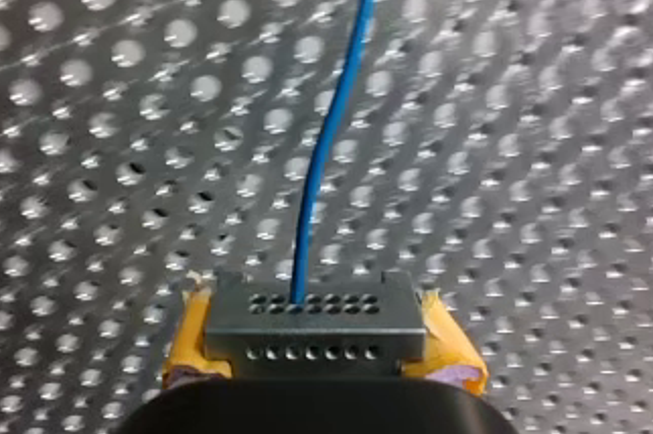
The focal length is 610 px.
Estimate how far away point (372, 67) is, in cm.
22.0
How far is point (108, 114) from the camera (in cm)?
22.2
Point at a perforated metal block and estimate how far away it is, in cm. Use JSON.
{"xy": [98, 96], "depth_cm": 22.0}
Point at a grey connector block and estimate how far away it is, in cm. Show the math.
Pixel: (349, 335)
Endpoints: (205, 324), (422, 324)
Span in pixels = 422 - 205 = 217 px
Actual span: about 4.0 cm
Depth = focal length * actual span / span in pixels = 610 * 4.0 / 217 = 11.2 cm
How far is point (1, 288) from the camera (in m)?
0.251
